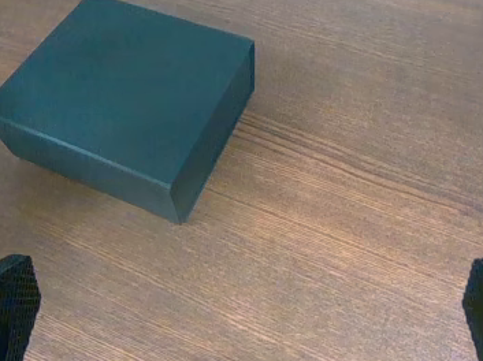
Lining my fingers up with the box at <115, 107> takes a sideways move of 13 centimeters left.
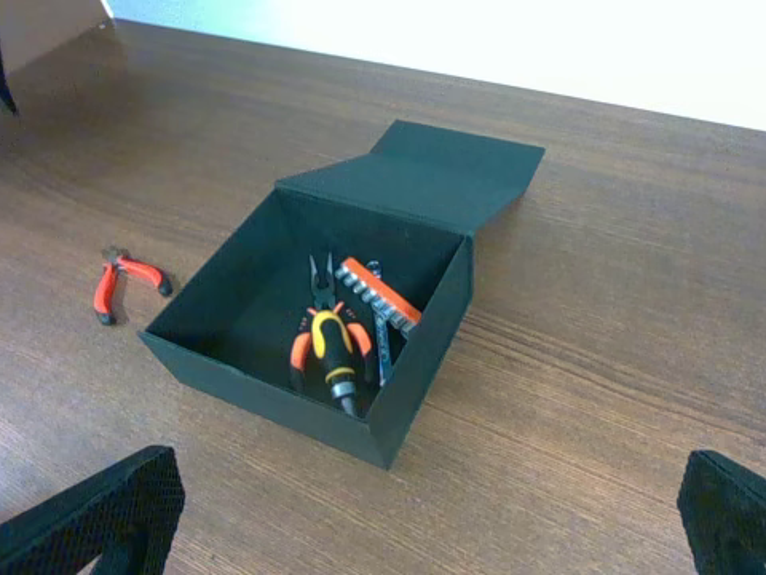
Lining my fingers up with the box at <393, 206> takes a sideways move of 3 centimeters left.
